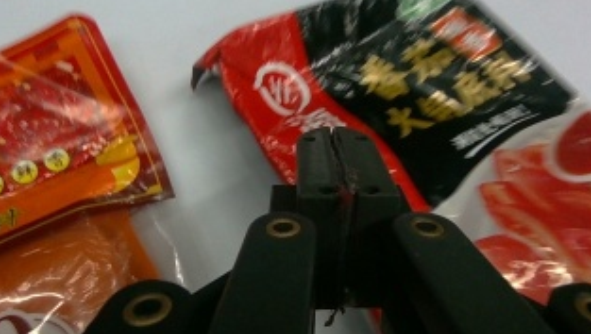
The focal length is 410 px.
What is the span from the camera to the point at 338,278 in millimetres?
82

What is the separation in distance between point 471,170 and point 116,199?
0.134m

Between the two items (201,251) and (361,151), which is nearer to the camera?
(361,151)

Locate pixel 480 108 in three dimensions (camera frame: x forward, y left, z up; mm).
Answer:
(179, -81, 26)

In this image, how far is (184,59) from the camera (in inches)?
7.79

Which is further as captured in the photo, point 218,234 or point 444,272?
point 218,234

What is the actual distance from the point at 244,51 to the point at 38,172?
9.0 centimetres

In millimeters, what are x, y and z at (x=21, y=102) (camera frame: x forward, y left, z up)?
(159, 108, 25)

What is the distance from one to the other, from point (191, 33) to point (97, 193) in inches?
3.95

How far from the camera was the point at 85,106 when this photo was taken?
0.161 metres

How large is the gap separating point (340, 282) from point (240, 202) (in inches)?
3.51

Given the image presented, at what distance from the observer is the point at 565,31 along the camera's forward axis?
244 mm

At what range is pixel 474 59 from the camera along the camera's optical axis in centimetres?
19.1

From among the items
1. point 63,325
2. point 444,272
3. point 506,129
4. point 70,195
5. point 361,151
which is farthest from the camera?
point 506,129

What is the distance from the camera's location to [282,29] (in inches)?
6.88

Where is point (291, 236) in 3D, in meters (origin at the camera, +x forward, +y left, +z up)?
(0.072, 0.001, -0.012)

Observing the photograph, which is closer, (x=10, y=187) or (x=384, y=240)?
(x=384, y=240)

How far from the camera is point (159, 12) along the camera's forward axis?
0.693 feet

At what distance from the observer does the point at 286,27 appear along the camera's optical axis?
176mm

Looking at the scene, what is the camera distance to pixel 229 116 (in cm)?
18.5

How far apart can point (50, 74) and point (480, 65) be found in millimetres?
188

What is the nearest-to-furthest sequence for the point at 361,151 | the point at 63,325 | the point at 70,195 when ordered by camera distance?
1. the point at 361,151
2. the point at 63,325
3. the point at 70,195

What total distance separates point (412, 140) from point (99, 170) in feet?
0.400
